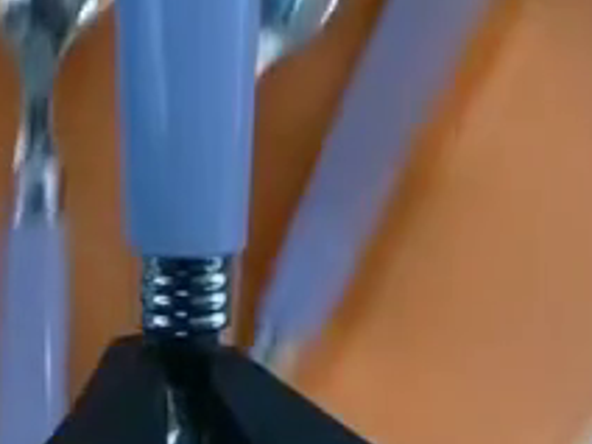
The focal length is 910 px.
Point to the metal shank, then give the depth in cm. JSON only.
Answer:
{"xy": [177, 314], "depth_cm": 10.1}

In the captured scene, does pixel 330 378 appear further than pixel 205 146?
Yes

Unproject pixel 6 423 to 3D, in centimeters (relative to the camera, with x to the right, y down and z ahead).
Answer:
(-5.8, 4.1, 17.4)

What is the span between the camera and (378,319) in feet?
0.634

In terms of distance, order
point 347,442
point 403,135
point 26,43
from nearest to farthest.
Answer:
point 347,442 < point 26,43 < point 403,135

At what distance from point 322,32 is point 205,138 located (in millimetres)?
91

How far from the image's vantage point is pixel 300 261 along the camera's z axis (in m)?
0.186

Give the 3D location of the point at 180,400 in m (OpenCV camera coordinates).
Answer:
(-0.012, 0.018, 0.090)

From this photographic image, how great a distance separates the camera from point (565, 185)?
0.198 m

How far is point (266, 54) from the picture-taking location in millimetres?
172

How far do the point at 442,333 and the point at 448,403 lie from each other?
1.5cm

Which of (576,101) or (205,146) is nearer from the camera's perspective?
(205,146)

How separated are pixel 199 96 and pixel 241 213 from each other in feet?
0.047

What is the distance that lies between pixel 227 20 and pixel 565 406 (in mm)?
138

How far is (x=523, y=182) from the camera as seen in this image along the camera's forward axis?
0.643 feet

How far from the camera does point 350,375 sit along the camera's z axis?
0.634 feet

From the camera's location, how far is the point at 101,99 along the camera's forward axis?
0.576ft

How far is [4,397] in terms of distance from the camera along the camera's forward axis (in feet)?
0.575
